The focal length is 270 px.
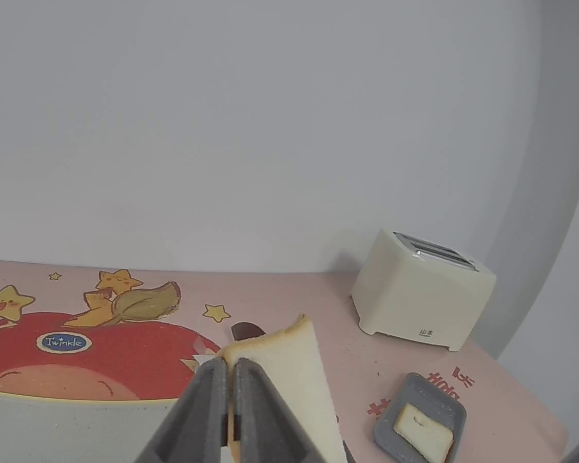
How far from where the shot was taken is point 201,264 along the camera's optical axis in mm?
480

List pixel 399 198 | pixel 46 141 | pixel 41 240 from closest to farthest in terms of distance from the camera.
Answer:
1. pixel 46 141
2. pixel 41 240
3. pixel 399 198

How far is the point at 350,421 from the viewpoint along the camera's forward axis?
0.927 feet

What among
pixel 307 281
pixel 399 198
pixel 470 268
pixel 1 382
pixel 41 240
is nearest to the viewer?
pixel 1 382

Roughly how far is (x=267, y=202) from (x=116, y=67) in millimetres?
336

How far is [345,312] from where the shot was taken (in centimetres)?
50.9

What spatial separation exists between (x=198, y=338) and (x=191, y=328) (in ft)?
0.071

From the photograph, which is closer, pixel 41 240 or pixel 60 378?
pixel 60 378

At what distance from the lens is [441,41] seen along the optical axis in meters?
0.553

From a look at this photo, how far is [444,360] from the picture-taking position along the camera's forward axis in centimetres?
44.8

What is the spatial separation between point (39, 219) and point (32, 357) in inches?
8.90

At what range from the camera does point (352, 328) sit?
0.466 m

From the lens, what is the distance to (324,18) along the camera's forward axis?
1.336ft

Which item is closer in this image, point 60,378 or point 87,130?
point 60,378

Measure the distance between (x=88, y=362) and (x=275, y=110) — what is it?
45.5cm

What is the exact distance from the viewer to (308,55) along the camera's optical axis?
422 mm

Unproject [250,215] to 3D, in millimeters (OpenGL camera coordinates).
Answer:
(-70, 28, -488)

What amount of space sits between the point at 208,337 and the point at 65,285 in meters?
0.235

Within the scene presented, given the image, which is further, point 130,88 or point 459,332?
point 459,332

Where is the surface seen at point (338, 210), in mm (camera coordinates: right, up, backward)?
(106, 44, -586)

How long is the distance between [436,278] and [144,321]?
1.477 ft

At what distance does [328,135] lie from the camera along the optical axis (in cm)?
50.3

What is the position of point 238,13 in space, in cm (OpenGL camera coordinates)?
(-6.1, 33.7, -34.0)
